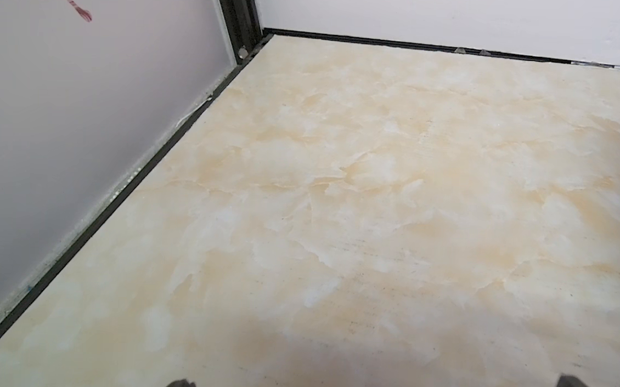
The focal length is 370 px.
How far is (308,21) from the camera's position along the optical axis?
18.12 inches

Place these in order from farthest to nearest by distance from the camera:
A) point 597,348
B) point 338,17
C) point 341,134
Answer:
point 338,17, point 341,134, point 597,348

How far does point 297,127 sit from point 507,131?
0.18m

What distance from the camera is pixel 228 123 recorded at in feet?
1.09

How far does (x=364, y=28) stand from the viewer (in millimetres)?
437

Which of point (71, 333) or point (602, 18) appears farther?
point (602, 18)

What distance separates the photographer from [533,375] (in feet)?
0.54

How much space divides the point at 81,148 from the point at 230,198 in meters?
0.14

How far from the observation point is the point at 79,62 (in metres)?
0.32

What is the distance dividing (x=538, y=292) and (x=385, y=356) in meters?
0.09

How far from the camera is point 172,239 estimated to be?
0.832 feet

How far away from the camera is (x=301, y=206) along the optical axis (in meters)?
0.26

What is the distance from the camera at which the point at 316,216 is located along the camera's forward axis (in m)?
0.25

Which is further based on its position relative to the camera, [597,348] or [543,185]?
[543,185]

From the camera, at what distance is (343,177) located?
0.27m

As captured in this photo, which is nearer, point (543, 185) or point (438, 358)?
point (438, 358)

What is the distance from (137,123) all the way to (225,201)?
0.15 metres

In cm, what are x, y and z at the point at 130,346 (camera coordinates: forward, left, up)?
(20.8, 9.0, -7.4)

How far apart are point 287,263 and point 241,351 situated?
53mm

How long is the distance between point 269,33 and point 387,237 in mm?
350

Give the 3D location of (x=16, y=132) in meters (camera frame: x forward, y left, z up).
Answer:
(0.286, 0.195, 0.039)

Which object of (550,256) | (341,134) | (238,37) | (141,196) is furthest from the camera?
(238,37)

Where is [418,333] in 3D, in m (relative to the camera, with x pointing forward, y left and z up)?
(0.188, -0.058, -0.069)
